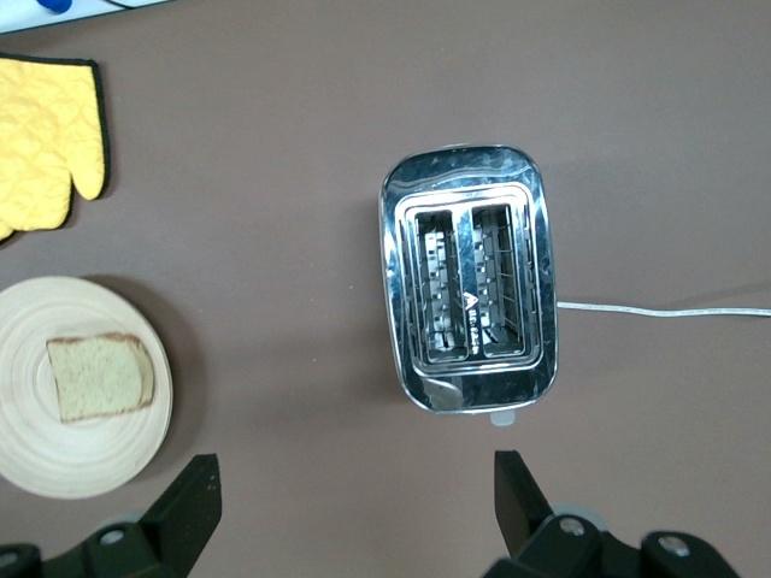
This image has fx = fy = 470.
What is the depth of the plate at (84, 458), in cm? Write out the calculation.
Actual size ≈ 29.9 cm
Opposite edges: (86, 281), (86, 496)
Size in pixels = 496 − 281 = 215 px
Depth = focal length × actual size / size in pixels = 470 × 29.9 / 215 = 65.4 cm
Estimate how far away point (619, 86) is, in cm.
57.1
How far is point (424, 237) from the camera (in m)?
0.47
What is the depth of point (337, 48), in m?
0.59
